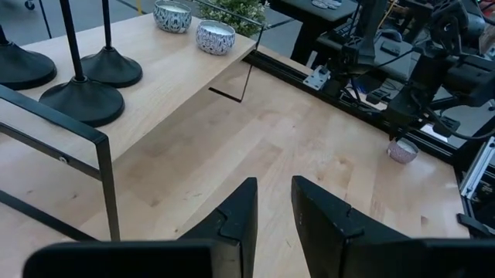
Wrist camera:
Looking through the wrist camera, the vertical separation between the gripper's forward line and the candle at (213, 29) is 8.6 cm up.
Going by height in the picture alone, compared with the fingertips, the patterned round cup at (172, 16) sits higher.
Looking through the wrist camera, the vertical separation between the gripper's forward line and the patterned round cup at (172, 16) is 10.8 cm up.
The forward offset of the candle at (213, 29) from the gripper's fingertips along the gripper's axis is 32.1 cm.
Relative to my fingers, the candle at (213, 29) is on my left.
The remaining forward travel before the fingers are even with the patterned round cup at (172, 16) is 34.8 cm.
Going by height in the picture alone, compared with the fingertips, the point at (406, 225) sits lower.
